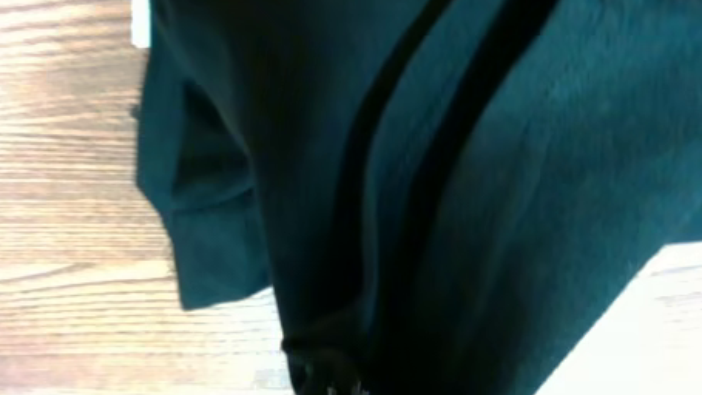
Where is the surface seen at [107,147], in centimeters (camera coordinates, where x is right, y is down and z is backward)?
(-13.1, -2.7, -26.7)

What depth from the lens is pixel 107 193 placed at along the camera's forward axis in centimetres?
28.2

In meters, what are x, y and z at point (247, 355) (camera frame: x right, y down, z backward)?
(-0.072, 0.110, -0.344)

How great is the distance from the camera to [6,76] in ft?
0.820

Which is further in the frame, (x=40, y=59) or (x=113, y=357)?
(x=113, y=357)

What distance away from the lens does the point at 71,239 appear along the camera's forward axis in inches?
11.81

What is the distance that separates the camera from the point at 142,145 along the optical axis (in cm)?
25.9

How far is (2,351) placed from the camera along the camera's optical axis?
1.161ft

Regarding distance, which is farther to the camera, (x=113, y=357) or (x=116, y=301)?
(x=113, y=357)

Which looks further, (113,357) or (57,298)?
(113,357)

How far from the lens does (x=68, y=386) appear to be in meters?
0.371

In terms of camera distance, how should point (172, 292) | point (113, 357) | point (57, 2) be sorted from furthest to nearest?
point (113, 357), point (172, 292), point (57, 2)

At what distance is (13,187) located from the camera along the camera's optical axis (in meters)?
0.283

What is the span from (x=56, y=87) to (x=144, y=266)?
11.5 centimetres

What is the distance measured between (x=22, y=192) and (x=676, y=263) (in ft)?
1.244

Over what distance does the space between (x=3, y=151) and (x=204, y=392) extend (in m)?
0.212

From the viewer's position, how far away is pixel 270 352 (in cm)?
34.2

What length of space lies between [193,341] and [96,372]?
0.088 metres

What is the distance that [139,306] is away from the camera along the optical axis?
0.325 m

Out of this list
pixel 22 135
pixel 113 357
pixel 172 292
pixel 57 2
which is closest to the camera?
pixel 57 2

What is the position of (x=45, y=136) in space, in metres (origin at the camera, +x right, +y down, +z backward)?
(-0.164, -0.033, -0.266)

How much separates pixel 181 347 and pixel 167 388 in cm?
4.7

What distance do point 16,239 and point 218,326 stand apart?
135mm
